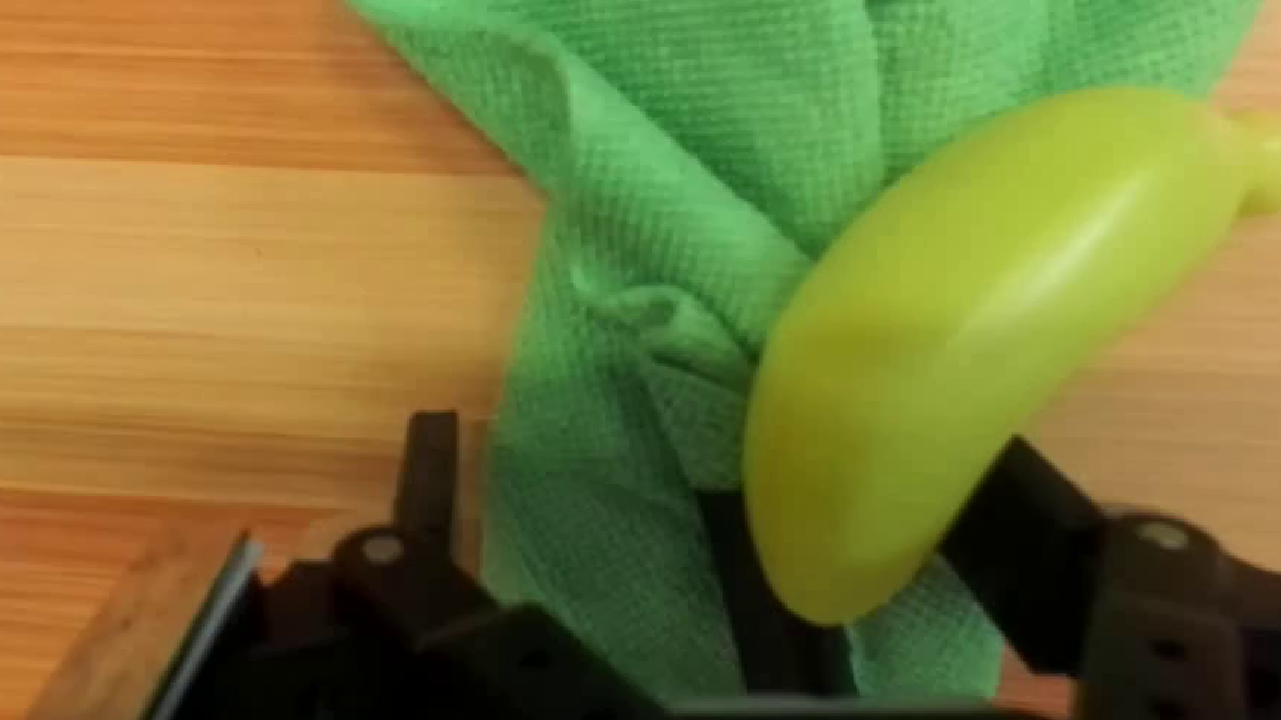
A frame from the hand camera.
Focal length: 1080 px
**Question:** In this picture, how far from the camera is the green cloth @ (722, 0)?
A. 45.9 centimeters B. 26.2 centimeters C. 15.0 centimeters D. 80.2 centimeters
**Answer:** C. 15.0 centimeters

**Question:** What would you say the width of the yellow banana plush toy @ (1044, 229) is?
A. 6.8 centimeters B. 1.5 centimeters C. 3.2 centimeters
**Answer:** C. 3.2 centimeters

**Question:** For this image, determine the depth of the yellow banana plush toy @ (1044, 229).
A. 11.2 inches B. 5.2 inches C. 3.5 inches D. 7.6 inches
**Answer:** B. 5.2 inches

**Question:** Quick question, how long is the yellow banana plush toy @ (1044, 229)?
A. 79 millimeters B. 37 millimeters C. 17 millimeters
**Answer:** A. 79 millimeters

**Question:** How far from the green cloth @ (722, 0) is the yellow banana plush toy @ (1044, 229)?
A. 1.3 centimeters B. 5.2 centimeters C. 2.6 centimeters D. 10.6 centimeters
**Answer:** B. 5.2 centimeters

